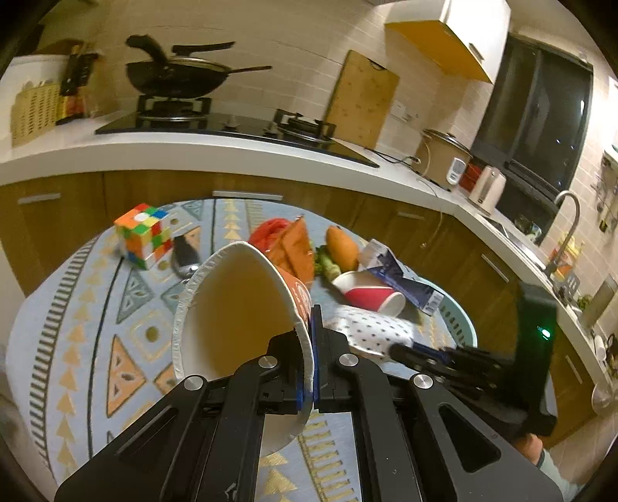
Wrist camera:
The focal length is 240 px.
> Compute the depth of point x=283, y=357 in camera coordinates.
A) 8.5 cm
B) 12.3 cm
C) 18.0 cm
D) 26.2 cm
A
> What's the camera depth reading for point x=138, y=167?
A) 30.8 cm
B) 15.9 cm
A
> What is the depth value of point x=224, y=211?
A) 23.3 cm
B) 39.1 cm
B
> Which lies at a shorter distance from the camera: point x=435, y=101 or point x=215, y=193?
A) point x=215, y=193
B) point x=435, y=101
A
